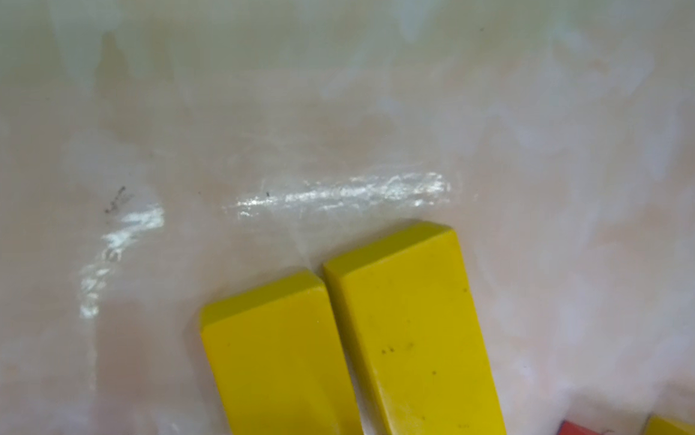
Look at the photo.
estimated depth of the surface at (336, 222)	11 centimeters
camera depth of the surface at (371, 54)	11 centimeters
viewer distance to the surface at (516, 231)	12 centimeters
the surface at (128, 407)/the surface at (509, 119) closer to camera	the surface at (128, 407)
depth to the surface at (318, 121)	10 centimeters
